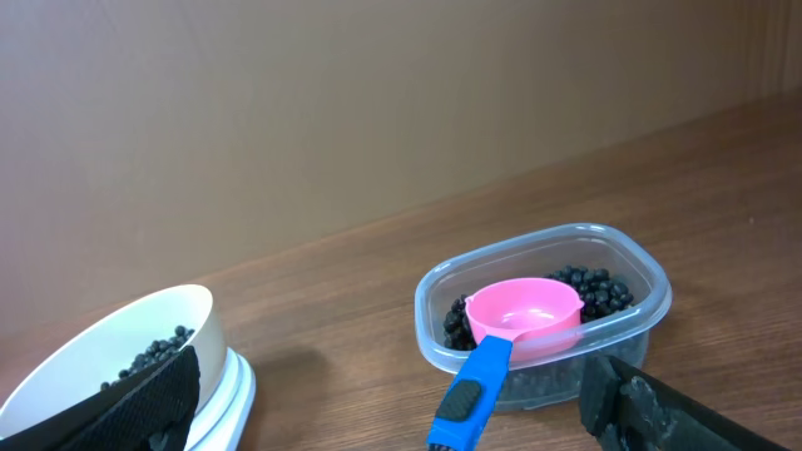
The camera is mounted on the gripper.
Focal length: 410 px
What is the distance that the fingertips are from the bowl @ <88, 362>? Reply in plain English. Answer: From the end effector fingertips to the bowl @ <88, 362> it is 414 millimetres.
My fingers vs the pink scoop @ <521, 308>: how far apart, left to right? Reply in plain English. Answer: I need to move sideways to line up with the pink scoop @ <521, 308>, and the move is 91 millimetres right.
Robot self-check: advance 95 millimetres in gripper direction; still short of the pink scoop @ <521, 308>? Reply YES or NO. Answer: YES
